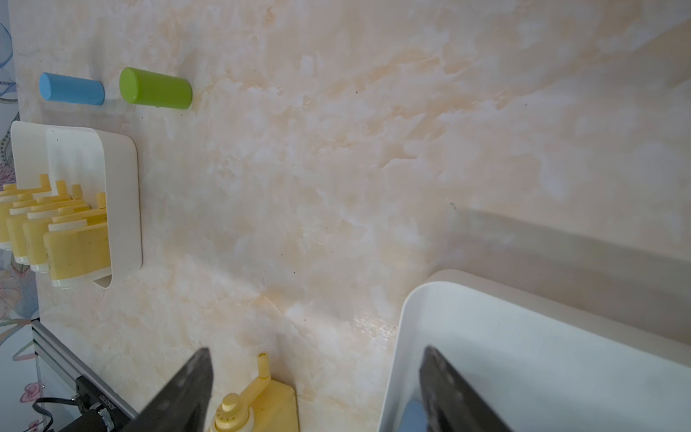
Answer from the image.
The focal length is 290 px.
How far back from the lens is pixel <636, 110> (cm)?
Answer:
I'd estimate 16.5 centimeters.
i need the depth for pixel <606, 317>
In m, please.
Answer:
Pixel <606, 317> sits about 0.186 meters away.
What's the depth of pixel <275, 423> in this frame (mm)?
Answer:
Estimated at 260 millimeters.
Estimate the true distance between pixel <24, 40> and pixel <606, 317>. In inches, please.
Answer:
They're about 30.4 inches apart.
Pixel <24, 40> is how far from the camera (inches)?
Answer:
The camera is 16.2 inches from pixel <24, 40>.
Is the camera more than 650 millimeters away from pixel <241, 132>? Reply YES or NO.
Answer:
NO.
